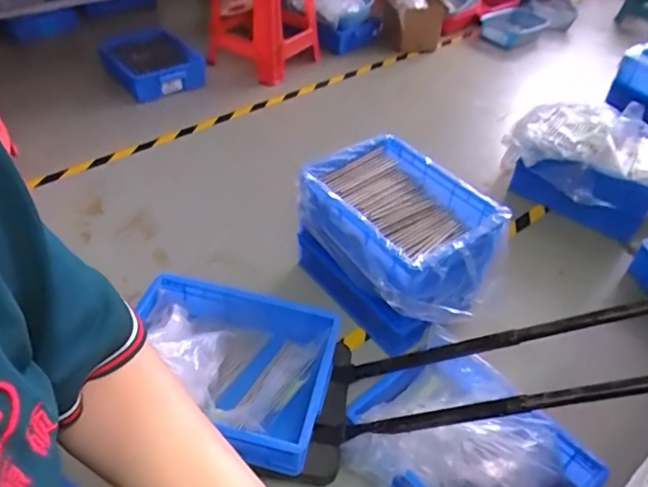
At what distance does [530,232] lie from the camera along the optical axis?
60.69 inches

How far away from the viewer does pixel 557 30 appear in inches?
85.10

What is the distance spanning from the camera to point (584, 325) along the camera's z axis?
864 mm

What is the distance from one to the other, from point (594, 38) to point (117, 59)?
1.705 m

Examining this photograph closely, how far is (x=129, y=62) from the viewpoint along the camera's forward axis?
1.837m

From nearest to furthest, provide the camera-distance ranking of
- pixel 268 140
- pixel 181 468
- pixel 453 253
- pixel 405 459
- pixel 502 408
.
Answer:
pixel 181 468 < pixel 502 408 < pixel 405 459 < pixel 453 253 < pixel 268 140

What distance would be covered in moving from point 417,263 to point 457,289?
0.554 feet

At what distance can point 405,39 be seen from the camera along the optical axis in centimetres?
213.4

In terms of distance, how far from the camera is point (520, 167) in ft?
5.121

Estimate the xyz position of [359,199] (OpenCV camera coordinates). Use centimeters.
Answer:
(8.4, -10.6, 126.3)

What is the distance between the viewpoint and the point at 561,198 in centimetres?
151.5

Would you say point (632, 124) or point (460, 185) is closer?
point (460, 185)

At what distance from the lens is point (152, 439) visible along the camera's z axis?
1.053 feet

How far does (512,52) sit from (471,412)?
1.559 metres

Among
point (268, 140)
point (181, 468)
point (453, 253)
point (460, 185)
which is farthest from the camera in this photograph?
point (268, 140)

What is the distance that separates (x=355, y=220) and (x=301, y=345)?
0.938 ft

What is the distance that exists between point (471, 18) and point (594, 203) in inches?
37.59

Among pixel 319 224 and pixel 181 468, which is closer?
pixel 181 468

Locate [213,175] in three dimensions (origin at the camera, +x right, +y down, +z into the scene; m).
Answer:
(-0.356, -0.220, 1.695)

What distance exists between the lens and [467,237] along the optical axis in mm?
1076

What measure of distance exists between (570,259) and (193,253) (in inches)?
43.20

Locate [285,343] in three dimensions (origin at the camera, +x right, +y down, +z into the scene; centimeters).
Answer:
(-7.9, 20.5, 107.4)

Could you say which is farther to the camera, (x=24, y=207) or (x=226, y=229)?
(x=226, y=229)
